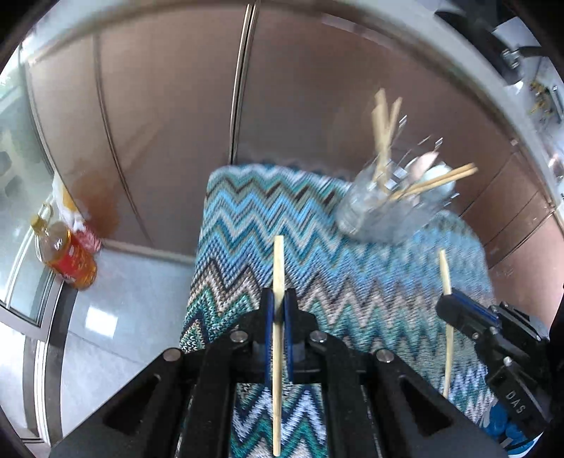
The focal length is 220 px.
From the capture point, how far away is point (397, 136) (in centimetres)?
29.0

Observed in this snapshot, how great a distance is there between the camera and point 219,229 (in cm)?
25.9

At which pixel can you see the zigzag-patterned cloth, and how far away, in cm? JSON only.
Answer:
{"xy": [247, 218], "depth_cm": 28.0}

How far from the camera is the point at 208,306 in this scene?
206mm

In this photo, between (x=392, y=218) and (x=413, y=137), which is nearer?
(x=392, y=218)

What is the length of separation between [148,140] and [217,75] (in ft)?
0.594

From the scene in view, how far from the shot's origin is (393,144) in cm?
30.3

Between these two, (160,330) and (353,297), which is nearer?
(353,297)

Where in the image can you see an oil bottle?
(65, 254)

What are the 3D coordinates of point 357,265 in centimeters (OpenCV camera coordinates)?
(10.7, 3.8, 28.2)

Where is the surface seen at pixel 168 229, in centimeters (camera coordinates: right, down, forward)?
(-30.3, -2.2, 54.1)

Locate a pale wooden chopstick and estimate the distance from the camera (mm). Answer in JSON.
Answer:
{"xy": [277, 261], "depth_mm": 132}

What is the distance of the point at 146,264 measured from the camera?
69.9 centimetres

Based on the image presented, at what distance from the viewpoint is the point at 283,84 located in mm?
244

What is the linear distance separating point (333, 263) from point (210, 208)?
0.180 m

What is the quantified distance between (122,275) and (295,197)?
72.3 centimetres

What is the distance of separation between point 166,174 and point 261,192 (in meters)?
0.220

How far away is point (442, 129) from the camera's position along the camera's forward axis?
10.06 inches

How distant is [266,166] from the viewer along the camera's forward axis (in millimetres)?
360

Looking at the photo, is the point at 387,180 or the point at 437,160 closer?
the point at 387,180
